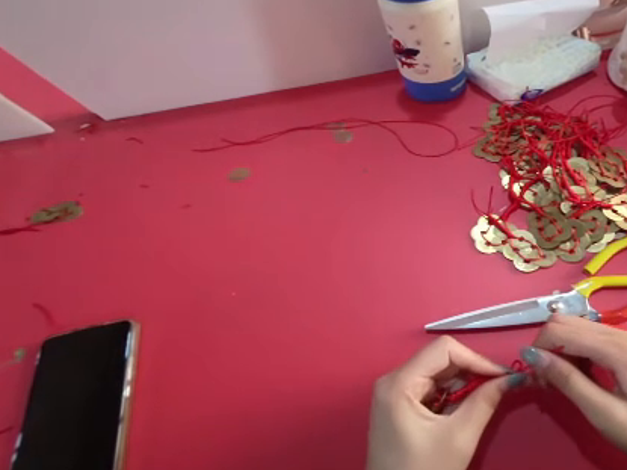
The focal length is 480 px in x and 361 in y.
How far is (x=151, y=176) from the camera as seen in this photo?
587mm

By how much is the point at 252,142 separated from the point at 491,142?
269 millimetres

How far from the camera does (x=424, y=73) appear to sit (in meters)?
0.455

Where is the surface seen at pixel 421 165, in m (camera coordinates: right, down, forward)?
(0.108, -0.091, 0.475)

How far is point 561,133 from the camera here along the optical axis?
0.401m

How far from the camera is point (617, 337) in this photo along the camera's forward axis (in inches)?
10.86

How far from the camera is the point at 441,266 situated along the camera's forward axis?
42.0cm

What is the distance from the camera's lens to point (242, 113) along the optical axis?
0.596 m

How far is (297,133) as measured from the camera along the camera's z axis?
0.551m

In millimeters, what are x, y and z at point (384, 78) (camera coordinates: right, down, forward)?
(81, -251, 550)

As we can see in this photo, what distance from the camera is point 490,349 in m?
0.350

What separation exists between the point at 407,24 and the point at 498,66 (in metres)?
0.120

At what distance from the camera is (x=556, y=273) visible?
0.380 m

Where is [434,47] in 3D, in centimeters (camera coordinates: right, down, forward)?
(11.0, -23.6, 41.4)

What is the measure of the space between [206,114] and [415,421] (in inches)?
19.52
